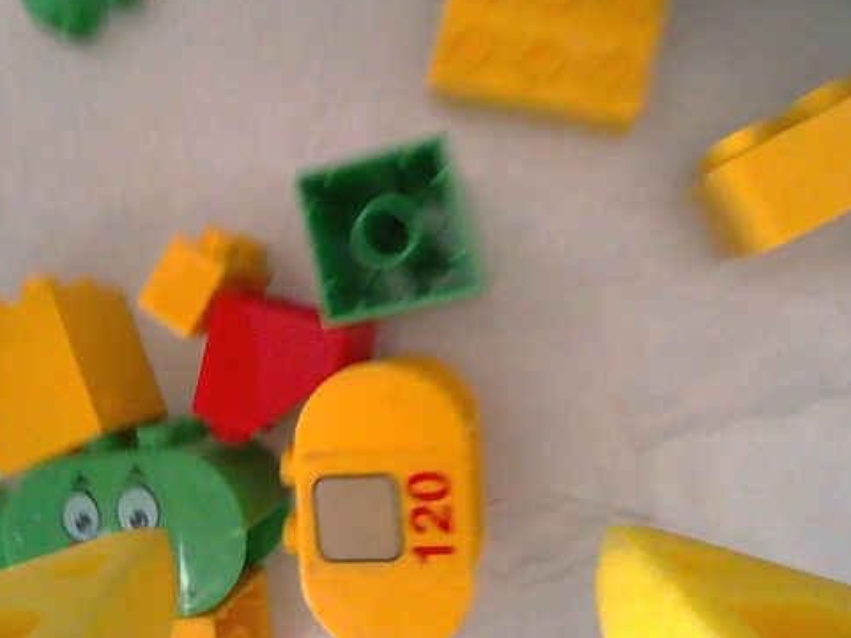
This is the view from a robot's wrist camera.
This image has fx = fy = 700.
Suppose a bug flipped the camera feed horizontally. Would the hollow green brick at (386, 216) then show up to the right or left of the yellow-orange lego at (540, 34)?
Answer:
Right
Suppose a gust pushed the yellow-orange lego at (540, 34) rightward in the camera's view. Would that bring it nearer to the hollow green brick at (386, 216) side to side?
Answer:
No
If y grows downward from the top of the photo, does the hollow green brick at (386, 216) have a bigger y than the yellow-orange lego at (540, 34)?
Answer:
Yes
